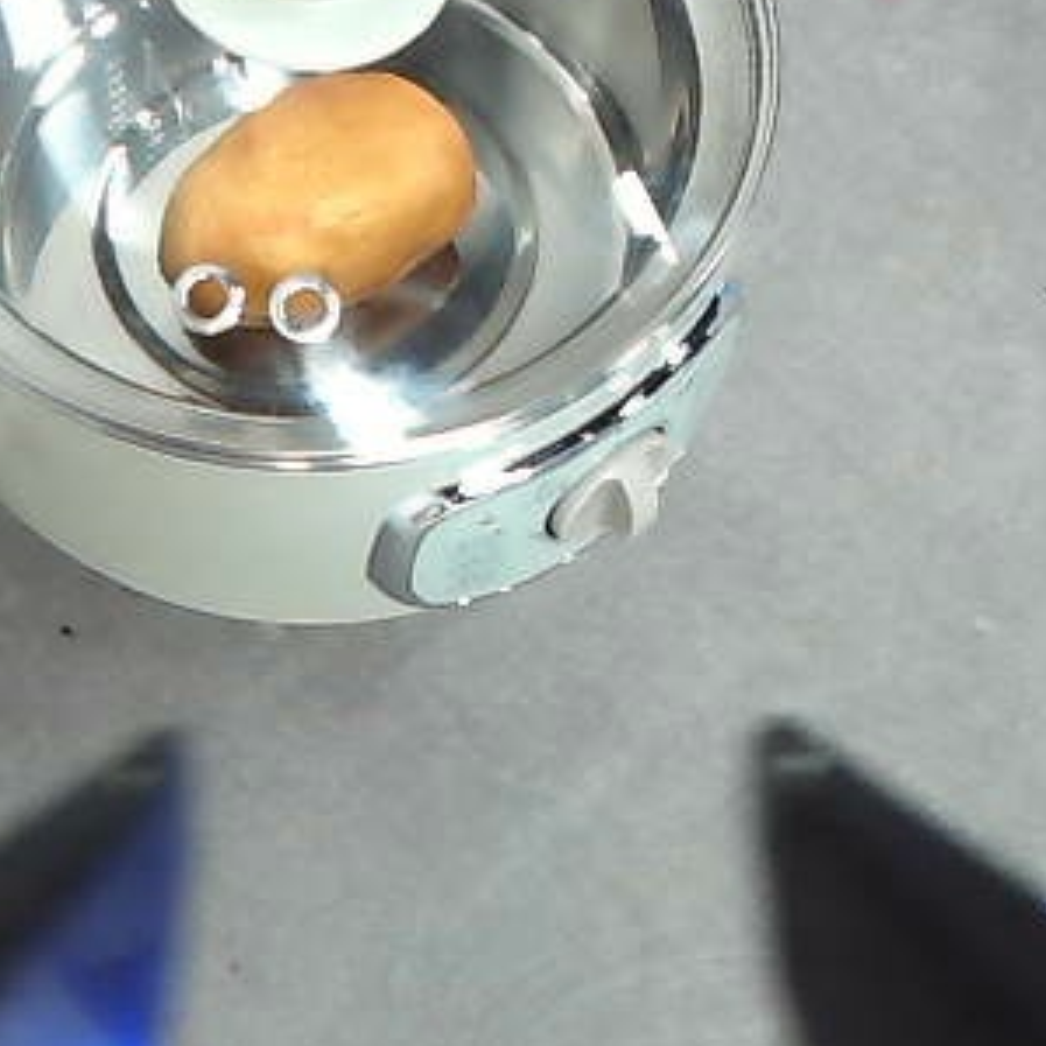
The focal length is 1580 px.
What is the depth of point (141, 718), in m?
0.472
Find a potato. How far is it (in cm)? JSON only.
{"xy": [348, 180], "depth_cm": 45.1}
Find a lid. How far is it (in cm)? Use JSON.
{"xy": [292, 33], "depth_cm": 36.3}
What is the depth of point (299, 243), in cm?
45.3
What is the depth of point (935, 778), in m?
0.482
